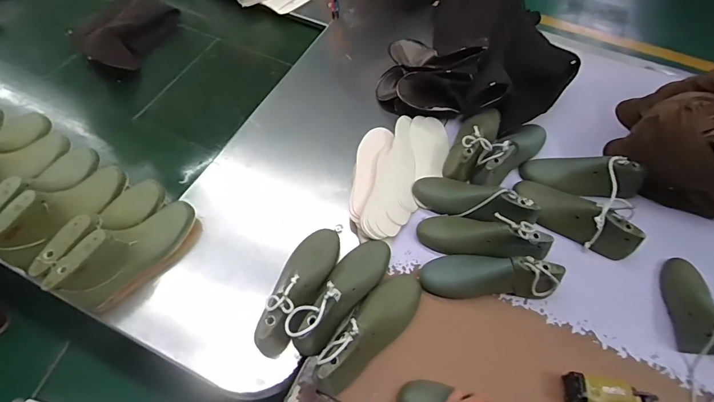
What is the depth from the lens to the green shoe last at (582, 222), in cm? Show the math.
Edges: (513, 187), (637, 247)
Actual size across the view ≈ 26.1 cm
Size in the image = √((637 − 513)² + (247 − 187)²) = 138 px
Focal length ≈ 400 px
Distance = focal length × actual size / size in the image = 400 × 26.1 / 138 = 75.7 cm
